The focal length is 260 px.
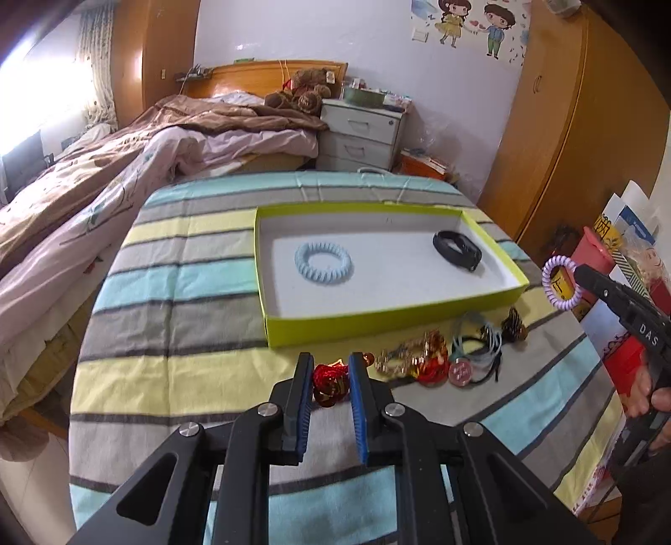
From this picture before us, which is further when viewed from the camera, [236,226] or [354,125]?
[354,125]

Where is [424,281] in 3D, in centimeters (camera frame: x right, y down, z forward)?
(9.3, -1.2, 25.1)

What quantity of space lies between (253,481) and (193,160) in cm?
83.5

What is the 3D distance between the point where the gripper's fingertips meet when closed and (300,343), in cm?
5.6

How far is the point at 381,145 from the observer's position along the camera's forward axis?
3.580 feet

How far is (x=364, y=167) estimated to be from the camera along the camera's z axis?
1190mm

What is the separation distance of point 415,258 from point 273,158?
2.922 feet

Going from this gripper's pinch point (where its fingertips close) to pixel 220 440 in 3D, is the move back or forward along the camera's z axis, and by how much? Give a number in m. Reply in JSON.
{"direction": "back", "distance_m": 0.064}

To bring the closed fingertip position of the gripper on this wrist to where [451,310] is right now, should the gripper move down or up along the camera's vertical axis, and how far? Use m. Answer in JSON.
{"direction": "up", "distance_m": 0.021}

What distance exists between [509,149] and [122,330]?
63.86 inches

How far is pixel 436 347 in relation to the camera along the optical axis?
19.3cm

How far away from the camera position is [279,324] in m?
0.161

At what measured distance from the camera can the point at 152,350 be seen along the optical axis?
15.6cm

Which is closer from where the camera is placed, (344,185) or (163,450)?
(163,450)

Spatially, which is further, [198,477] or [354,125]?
[354,125]

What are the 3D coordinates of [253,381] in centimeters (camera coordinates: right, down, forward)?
(-5.4, 5.9, 16.0)

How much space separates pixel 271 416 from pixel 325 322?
97mm

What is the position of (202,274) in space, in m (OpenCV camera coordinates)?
(-0.123, -0.018, 0.221)

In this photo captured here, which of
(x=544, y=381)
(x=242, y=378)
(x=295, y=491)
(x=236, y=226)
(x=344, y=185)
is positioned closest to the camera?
(x=295, y=491)

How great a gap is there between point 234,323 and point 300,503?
0.449 ft

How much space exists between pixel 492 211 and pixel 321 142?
0.981 meters

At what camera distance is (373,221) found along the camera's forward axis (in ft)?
0.992

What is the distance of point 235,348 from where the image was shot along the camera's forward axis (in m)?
0.175

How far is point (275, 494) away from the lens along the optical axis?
4.36 inches

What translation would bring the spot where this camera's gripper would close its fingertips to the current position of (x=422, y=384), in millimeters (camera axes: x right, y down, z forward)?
(67, 33, 45)

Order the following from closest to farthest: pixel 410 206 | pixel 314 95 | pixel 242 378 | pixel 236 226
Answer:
1. pixel 242 378
2. pixel 236 226
3. pixel 410 206
4. pixel 314 95

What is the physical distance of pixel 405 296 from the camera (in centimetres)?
23.3
